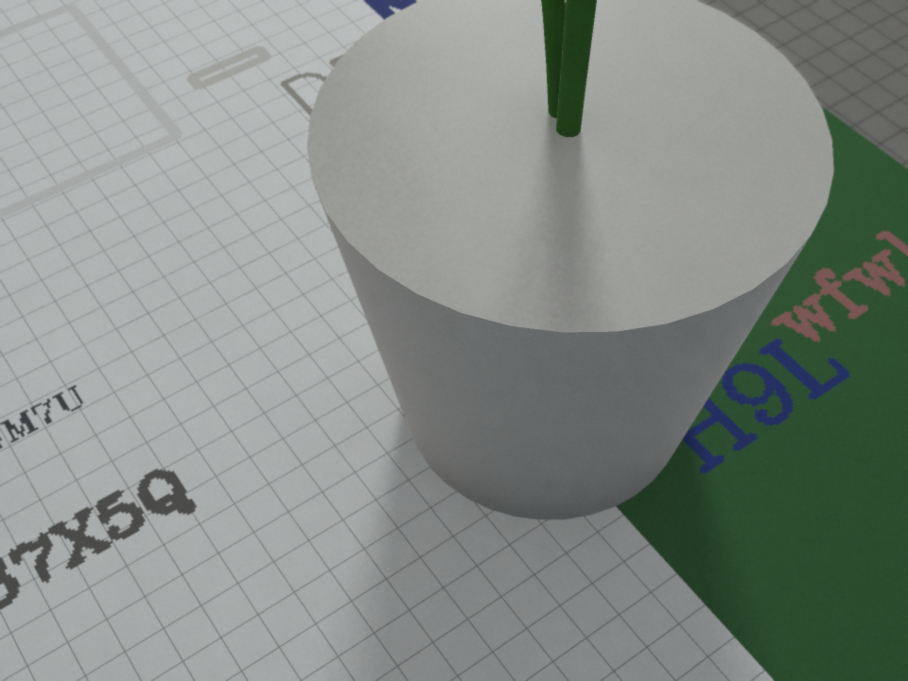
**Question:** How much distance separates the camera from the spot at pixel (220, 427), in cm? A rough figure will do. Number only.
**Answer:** 25

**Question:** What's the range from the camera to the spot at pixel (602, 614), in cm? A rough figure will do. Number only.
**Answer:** 23

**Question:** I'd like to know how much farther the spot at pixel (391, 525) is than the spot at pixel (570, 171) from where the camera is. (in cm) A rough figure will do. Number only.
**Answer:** 5

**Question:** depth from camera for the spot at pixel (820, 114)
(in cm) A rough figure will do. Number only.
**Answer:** 20

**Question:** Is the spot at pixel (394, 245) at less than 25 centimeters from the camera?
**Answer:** yes

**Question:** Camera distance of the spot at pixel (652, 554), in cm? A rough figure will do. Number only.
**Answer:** 23

